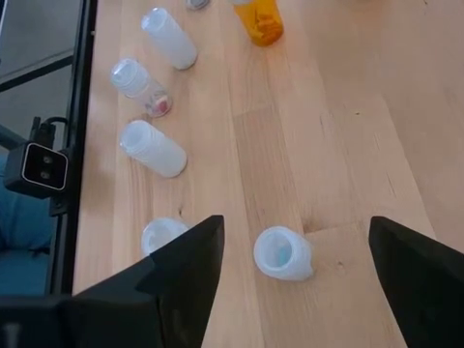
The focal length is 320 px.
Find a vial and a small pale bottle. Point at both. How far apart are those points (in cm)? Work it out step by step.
Vial: at (133, 82), depth: about 30.1 cm
Small pale bottle: at (172, 43), depth: about 32.8 cm
Gap in the image plane: about 5.7 cm
Depth gap = 32.8 - 30.1 = 2.7 cm
Distance = sqrt(gap in the image plane^2 + depth gap^2) = sqrt(5.7^2 + 2.7^2) = 6.3 cm
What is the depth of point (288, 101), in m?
0.305
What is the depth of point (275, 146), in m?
0.293
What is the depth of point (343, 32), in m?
0.315
